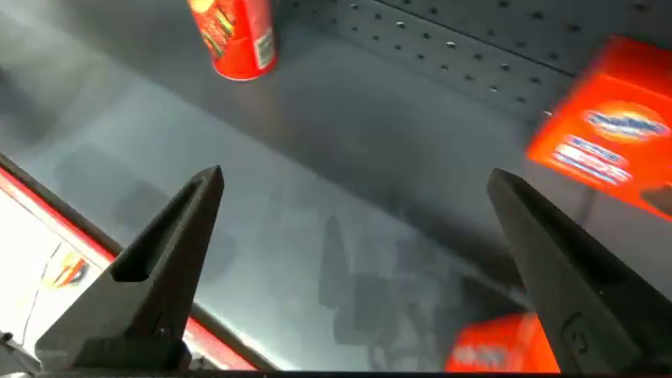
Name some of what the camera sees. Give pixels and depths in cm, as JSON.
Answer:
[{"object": "standing can", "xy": [235, 37], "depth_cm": 29.9}]

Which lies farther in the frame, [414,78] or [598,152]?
[414,78]

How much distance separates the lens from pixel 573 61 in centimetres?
27.0

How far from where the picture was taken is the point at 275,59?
1.176 ft

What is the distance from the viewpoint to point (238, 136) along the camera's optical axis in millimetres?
329

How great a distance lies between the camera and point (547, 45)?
27.3cm

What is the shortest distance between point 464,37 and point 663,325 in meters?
0.29

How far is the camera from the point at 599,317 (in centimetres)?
7.2

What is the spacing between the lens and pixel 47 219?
0.29 metres

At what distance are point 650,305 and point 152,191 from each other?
32.2cm

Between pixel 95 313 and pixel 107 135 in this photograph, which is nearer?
pixel 95 313

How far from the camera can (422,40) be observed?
32.9cm

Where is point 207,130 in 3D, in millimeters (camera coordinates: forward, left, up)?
(329, 124, 57)

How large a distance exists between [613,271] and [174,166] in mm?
315

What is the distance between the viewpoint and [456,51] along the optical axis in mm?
317

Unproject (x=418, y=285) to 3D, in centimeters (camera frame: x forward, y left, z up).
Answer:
(26.9, -6.5, -7.6)

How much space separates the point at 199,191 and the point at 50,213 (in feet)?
0.90

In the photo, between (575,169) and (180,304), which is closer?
(180,304)
